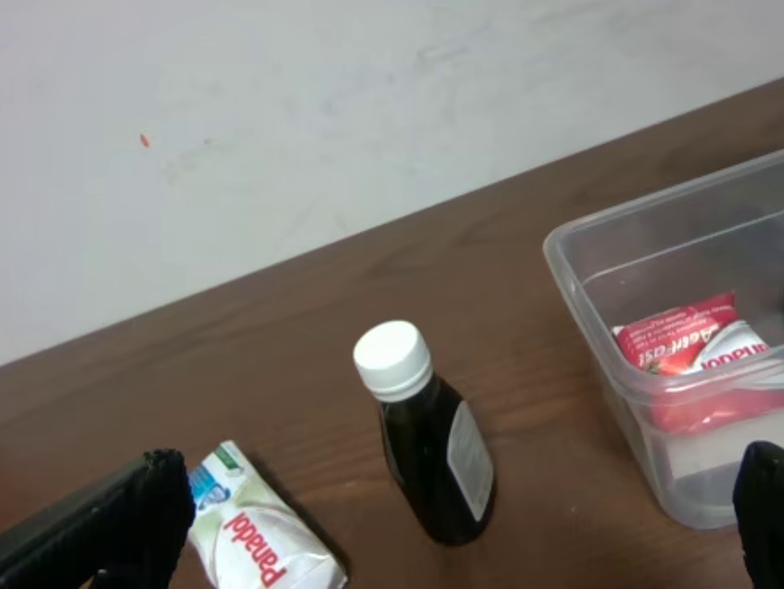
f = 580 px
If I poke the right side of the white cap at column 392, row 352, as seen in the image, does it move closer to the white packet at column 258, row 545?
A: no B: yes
B

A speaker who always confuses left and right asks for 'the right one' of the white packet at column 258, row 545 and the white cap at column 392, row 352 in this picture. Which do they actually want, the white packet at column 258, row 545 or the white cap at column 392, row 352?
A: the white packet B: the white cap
A

